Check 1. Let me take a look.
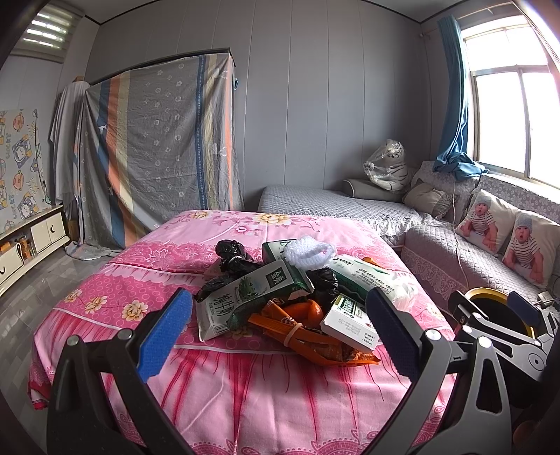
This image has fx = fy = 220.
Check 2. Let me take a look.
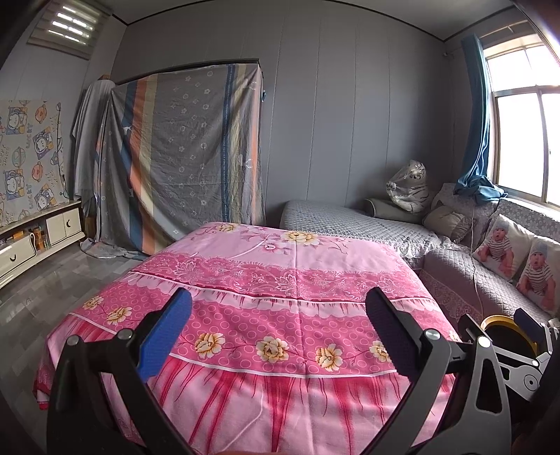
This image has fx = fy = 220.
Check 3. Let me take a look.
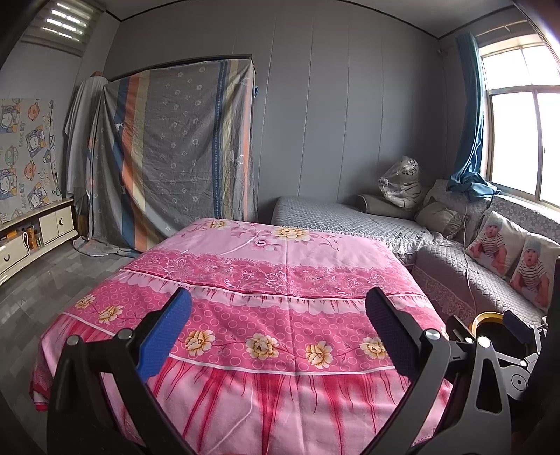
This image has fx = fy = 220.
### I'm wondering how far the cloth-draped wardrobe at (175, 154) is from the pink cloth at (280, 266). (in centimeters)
I'd say 140cm.

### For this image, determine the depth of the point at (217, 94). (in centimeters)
The depth is 132cm.

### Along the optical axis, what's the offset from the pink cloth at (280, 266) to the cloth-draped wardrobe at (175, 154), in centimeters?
94cm.

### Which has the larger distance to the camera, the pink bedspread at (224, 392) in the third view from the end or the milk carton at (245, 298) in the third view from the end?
The milk carton sits farther back.

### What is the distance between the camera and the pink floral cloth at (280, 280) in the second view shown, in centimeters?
About 46cm from the camera.

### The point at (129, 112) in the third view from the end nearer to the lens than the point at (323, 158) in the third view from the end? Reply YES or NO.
YES.

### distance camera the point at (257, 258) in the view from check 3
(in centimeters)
Close to 53cm.

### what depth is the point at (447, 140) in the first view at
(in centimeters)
Close to 140cm.

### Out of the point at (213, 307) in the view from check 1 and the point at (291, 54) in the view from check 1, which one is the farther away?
The point at (291, 54) in the view from check 1.

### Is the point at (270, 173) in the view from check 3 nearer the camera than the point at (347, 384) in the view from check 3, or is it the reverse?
The point at (347, 384) in the view from check 3 is nearer the lens.

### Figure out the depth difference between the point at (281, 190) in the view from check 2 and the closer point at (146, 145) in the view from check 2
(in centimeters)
My estimate is 64cm.

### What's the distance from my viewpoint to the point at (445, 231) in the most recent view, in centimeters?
That's 135cm.

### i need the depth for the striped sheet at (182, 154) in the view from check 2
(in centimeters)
Depth: 148cm.

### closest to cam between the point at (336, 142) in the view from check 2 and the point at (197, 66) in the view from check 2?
The point at (197, 66) in the view from check 2 is closer.

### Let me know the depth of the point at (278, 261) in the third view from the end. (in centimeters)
The depth is 30cm.

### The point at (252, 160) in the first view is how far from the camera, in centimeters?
I'd say 199cm.

